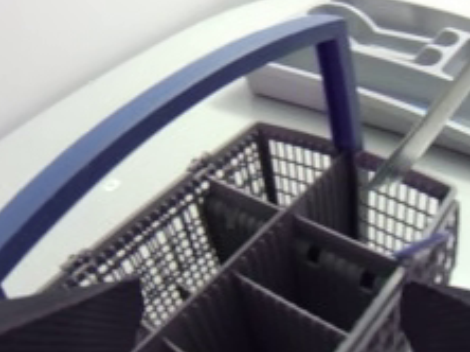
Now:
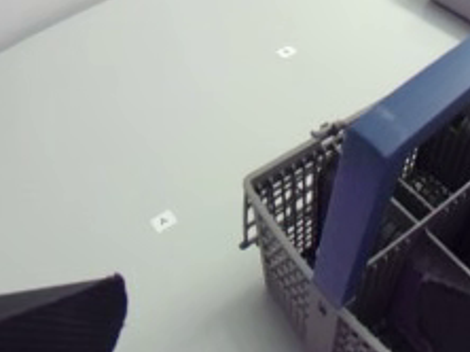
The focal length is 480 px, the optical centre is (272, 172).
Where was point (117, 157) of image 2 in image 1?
out of view
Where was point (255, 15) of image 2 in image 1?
hidden
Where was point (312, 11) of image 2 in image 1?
hidden
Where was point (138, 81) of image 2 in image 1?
out of view
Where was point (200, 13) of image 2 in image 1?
[37, 164]
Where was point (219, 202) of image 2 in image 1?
hidden
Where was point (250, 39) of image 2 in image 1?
hidden
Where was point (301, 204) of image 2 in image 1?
hidden
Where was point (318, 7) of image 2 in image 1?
hidden
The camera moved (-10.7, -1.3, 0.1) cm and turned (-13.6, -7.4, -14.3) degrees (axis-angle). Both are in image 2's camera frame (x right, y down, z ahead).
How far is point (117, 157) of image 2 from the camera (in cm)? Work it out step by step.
In image 1: out of view, so can't triangulate
Depth by eye ≈ 41.6 cm
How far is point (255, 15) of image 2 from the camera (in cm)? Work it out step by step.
In image 1: hidden, so can't triangulate
Depth by eye ≈ 55.1 cm
